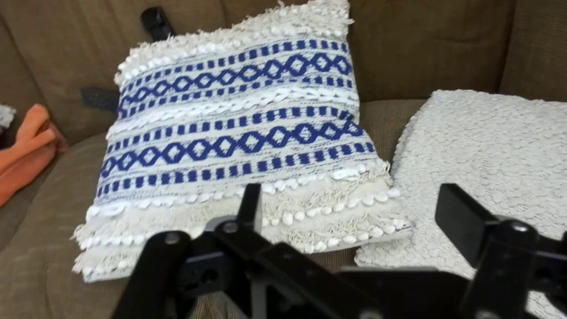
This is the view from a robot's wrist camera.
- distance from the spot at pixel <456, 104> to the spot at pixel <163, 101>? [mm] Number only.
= 507
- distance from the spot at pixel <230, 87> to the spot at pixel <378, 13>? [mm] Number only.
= 319
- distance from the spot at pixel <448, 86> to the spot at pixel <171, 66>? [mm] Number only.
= 563
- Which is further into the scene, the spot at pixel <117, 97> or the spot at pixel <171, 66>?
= spot at pixel <117, 97>
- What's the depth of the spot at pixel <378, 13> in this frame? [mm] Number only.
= 618
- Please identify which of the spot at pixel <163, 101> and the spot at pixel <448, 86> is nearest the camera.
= spot at pixel <163, 101>
